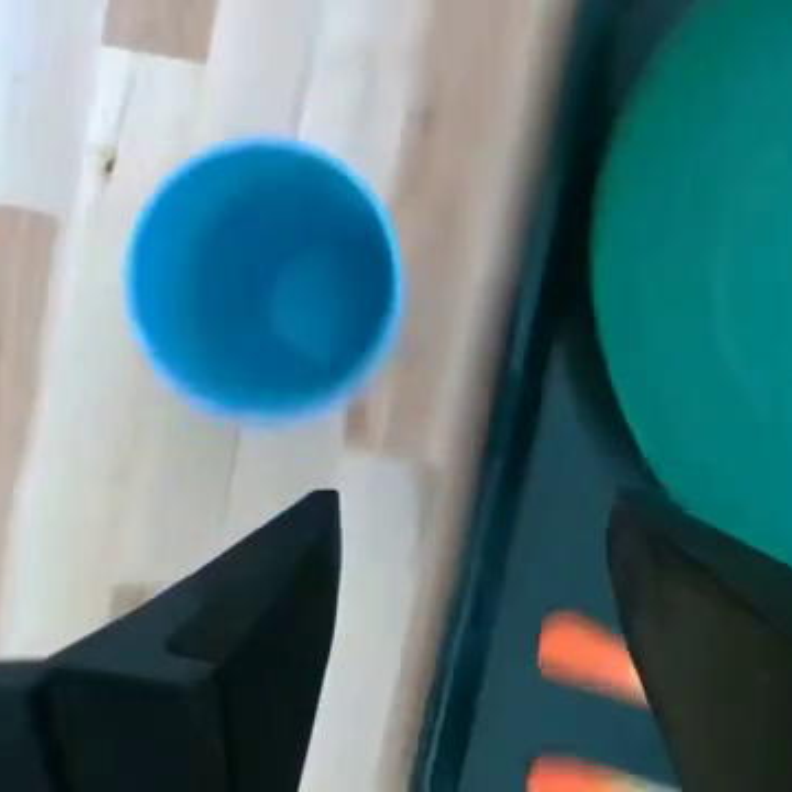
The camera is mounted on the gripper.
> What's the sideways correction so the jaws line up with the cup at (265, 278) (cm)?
7.0 cm left.
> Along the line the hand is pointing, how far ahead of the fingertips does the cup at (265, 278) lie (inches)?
Around 8.1 in to go.
